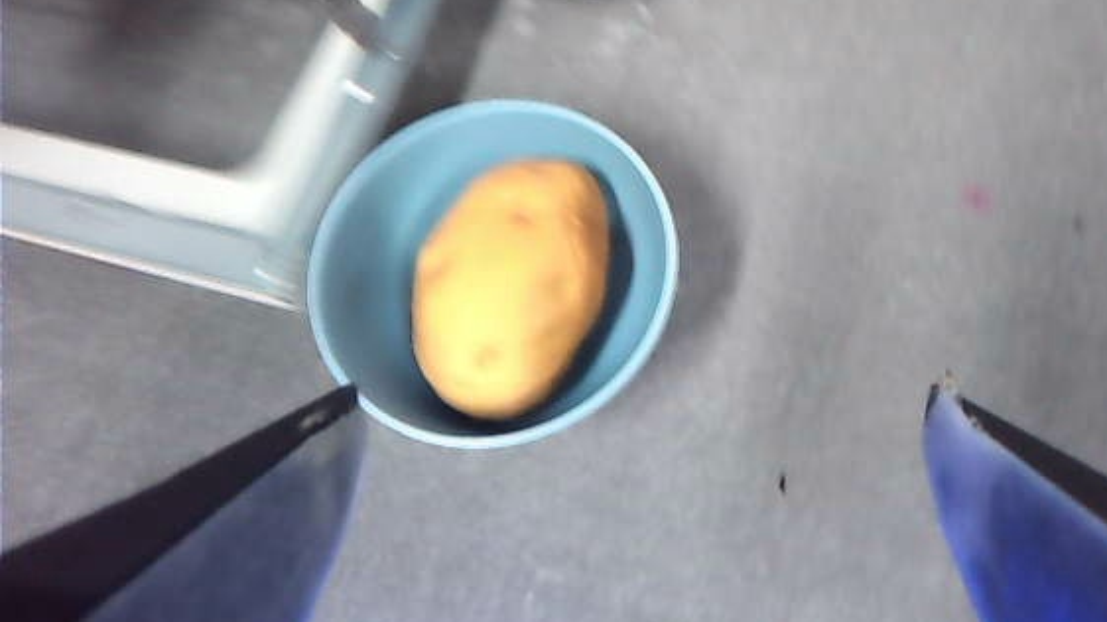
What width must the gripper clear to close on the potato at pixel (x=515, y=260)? 64 millimeters
